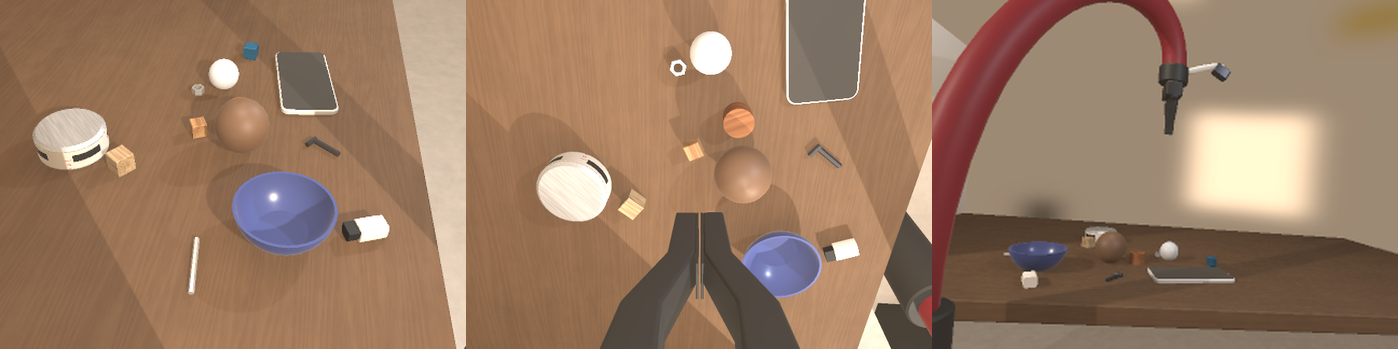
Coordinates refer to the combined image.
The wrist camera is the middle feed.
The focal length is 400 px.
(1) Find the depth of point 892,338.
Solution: 146 centimeters
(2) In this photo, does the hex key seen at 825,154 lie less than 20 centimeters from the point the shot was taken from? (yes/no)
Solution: no
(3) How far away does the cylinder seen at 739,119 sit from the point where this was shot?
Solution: 44 centimeters
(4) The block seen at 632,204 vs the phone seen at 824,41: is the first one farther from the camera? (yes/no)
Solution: yes
